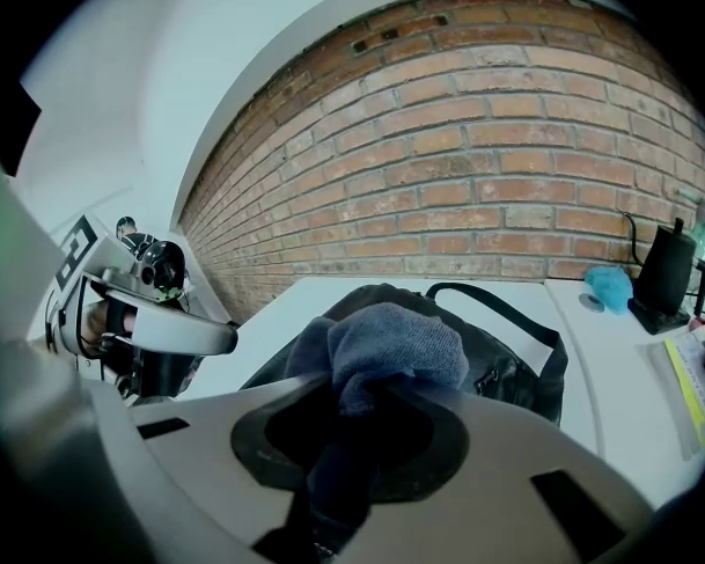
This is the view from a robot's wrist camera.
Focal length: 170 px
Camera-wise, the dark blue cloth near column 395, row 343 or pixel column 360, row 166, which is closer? The dark blue cloth near column 395, row 343
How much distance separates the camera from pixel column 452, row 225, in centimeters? Approx. 37.1 centimeters
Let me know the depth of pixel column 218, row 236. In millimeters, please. Approx. 1034 millimeters
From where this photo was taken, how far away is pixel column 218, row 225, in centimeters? Approx. 94.8 centimeters
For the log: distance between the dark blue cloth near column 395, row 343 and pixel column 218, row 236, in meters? Approx. 1.399 meters
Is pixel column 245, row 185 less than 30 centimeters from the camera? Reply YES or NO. NO
